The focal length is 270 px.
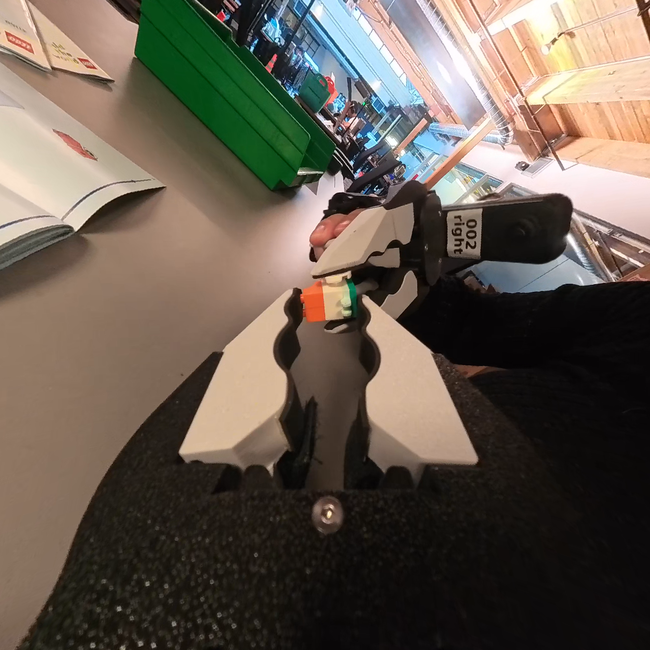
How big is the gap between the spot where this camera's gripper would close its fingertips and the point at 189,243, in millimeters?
155

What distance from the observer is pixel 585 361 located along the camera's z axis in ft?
0.881

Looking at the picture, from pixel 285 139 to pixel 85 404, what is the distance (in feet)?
1.366

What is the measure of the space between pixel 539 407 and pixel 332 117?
4.503 m

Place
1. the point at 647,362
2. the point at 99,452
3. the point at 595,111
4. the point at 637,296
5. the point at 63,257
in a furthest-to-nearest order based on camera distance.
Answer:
the point at 595,111, the point at 637,296, the point at 647,362, the point at 63,257, the point at 99,452

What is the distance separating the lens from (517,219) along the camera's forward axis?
0.628ft

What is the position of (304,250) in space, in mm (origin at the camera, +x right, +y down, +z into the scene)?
(-30, -111, 402)

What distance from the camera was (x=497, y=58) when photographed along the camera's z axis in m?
4.278

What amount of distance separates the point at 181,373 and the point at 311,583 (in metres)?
0.148

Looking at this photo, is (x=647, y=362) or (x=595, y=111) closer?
(x=647, y=362)

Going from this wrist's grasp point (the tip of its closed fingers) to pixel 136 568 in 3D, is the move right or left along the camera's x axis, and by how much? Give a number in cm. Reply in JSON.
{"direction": "left", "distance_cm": 3.0}

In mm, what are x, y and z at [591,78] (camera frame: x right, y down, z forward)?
(3393, -3139, 3466)

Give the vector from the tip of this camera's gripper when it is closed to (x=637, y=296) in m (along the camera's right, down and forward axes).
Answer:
(0.323, -0.014, 0.130)

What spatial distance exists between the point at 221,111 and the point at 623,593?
60.8 cm

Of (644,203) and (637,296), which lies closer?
(637,296)

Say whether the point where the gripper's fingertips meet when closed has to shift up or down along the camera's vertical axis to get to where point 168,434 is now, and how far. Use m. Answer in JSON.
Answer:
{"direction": "down", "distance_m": 0.042}

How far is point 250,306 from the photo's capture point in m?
0.242

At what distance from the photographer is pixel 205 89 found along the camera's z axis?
394 millimetres

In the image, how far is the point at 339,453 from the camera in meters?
0.210

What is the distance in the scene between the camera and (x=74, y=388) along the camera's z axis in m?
0.124

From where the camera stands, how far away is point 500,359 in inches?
14.80

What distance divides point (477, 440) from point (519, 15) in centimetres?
566.2

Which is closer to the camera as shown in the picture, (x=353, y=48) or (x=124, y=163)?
(x=124, y=163)

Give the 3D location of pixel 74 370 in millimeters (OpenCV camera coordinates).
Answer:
(-118, 21, 129)

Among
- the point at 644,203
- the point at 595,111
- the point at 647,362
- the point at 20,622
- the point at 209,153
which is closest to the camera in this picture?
the point at 20,622

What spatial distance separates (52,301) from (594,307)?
47.1 centimetres

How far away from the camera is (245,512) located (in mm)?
50
